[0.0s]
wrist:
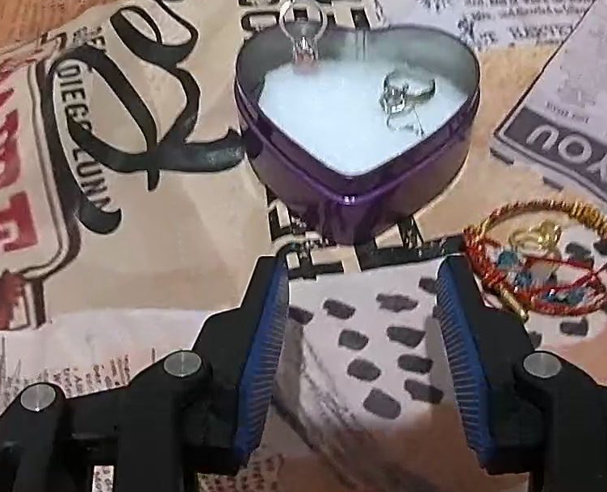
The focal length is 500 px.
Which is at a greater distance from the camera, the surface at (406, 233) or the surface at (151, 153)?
The surface at (151, 153)

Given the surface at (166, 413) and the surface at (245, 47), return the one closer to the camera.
The surface at (166, 413)

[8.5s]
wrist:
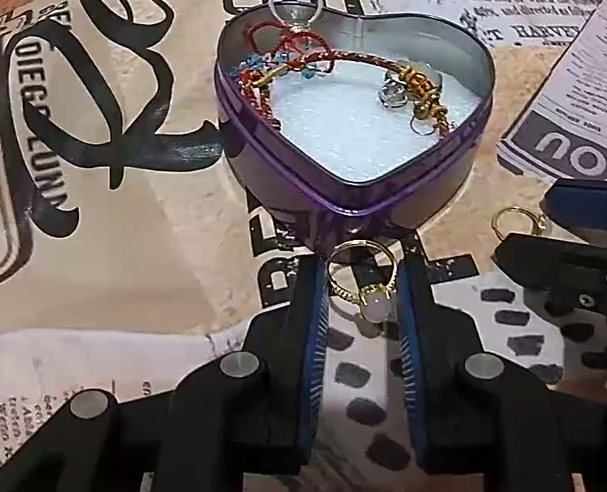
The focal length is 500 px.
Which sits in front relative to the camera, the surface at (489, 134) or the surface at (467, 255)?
The surface at (467, 255)

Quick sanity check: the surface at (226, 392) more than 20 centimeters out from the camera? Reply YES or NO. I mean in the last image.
NO

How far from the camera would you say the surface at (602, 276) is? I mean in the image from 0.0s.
Roughly 16.6 centimeters

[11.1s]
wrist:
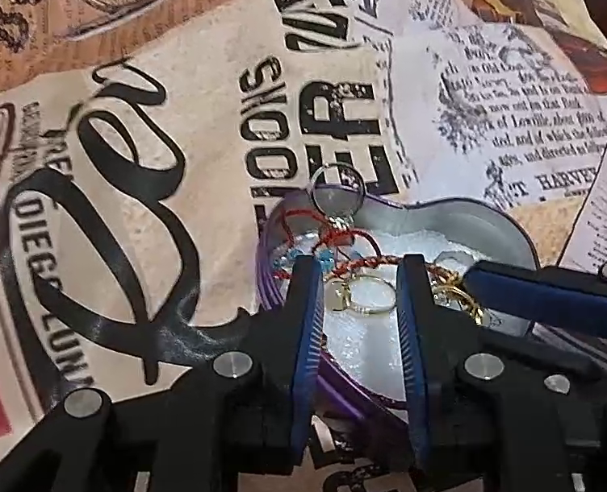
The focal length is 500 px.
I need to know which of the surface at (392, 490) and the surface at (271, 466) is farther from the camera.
The surface at (392, 490)

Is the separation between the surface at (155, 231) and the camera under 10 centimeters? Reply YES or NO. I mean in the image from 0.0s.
NO

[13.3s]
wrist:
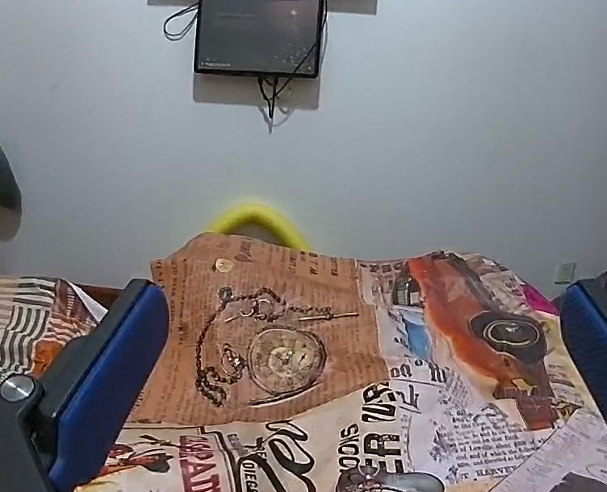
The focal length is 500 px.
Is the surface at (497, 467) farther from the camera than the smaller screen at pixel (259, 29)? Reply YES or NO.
NO

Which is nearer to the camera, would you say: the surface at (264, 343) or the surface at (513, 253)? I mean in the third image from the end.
The surface at (264, 343)

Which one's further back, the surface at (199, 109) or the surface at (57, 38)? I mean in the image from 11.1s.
The surface at (57, 38)

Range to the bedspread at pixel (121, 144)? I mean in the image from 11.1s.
Roughly 22.3 centimeters

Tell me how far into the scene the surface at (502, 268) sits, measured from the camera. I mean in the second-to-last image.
Roughly 14.6 centimeters

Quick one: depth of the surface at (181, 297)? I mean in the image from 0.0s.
Roughly 18.4 centimeters

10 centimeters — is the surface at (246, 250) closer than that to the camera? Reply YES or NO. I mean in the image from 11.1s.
NO

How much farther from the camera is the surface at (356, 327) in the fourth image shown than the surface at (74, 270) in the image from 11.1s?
65.3 centimeters

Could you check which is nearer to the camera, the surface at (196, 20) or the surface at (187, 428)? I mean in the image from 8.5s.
The surface at (187, 428)

